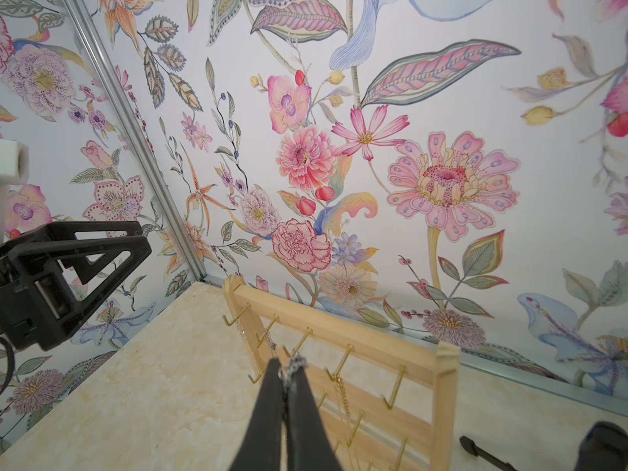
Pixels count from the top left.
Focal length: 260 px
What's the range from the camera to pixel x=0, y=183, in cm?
15.4
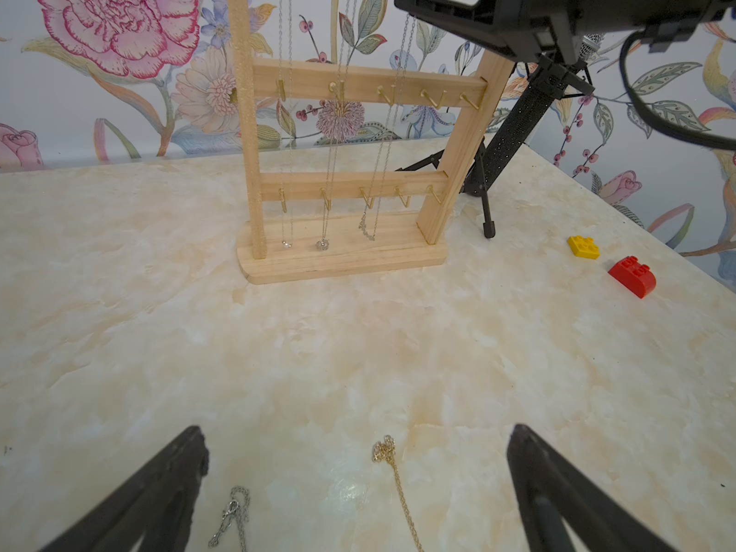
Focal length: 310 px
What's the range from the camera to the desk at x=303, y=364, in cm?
27.5
